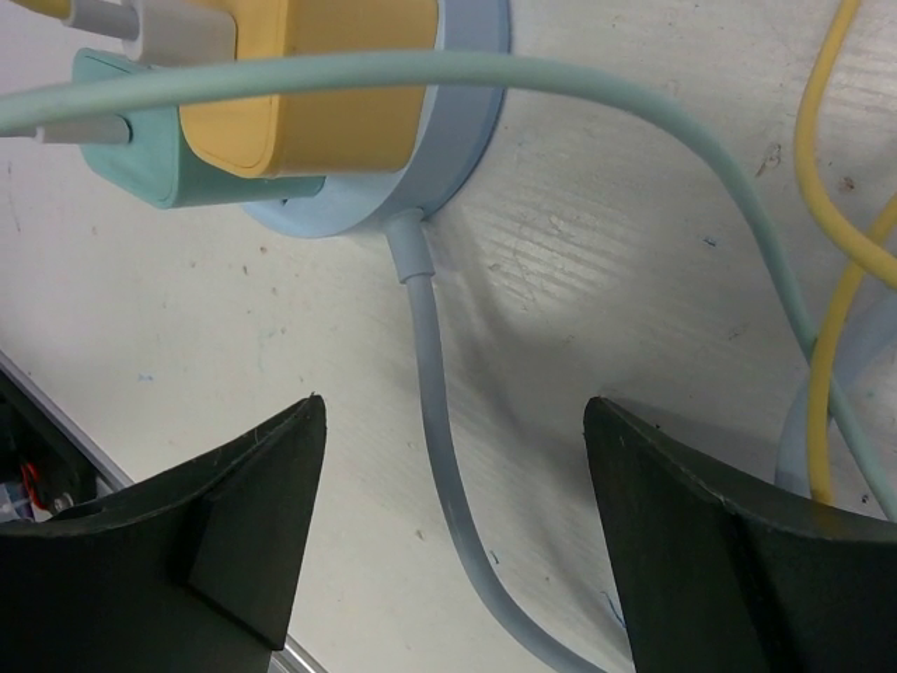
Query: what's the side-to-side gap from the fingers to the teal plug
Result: 6.2 cm to the left.
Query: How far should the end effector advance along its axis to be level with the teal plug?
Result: 2.0 cm.
